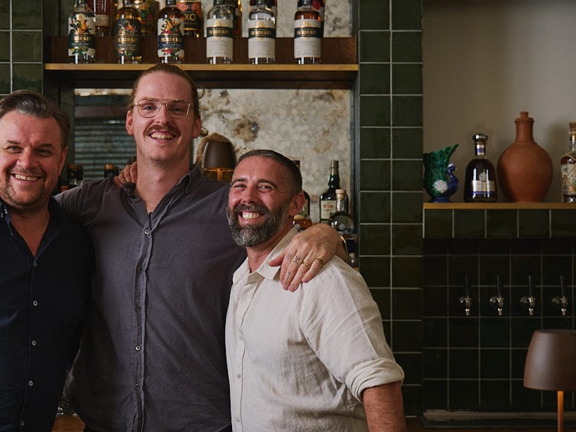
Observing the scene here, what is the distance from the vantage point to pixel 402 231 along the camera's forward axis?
369 centimetres

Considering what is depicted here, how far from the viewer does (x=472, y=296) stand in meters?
3.99

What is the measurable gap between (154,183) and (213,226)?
8.0 inches

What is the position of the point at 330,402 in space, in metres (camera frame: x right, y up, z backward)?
(0.09, -0.43, -2.27)

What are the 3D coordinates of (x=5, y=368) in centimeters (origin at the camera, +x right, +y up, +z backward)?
(-69, -37, -233)

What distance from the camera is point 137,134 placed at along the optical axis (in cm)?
266

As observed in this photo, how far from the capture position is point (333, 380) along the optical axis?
2.29m

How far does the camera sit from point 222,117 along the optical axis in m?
4.34

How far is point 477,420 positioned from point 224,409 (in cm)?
149

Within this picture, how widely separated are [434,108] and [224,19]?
0.94 metres

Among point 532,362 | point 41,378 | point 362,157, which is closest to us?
point 532,362

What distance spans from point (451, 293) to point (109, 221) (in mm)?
1765

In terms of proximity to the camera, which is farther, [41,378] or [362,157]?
[362,157]

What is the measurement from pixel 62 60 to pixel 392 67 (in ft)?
4.04

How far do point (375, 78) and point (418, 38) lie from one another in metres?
0.21

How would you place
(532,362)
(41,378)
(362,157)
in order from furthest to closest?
(362,157) → (41,378) → (532,362)

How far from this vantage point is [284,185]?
2.43m

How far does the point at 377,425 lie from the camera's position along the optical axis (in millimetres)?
2137

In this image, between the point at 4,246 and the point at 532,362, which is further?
the point at 4,246

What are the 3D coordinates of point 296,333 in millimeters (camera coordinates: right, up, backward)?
(18, -266, -2250)

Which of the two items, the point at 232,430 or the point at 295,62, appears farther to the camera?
the point at 295,62

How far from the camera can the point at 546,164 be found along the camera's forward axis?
3.86 m

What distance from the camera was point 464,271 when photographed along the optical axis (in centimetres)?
398
